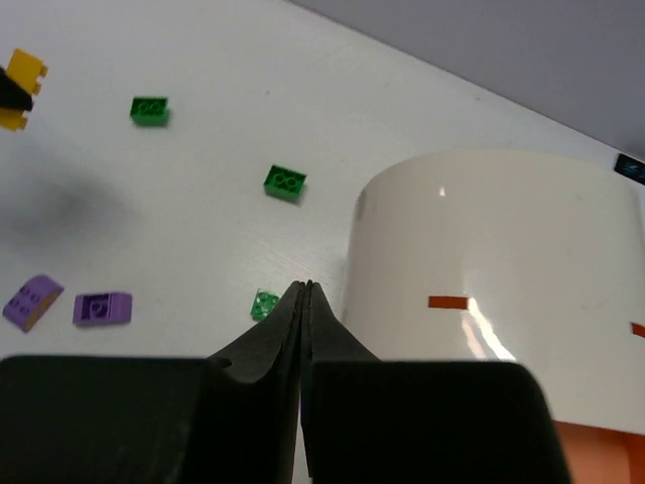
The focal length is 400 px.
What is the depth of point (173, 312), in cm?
46.4
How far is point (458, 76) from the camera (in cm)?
58.2
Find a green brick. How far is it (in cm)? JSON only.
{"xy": [283, 184], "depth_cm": 50.1}
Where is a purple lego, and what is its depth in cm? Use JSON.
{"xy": [38, 292], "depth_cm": 44.9}
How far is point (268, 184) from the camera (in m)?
0.505
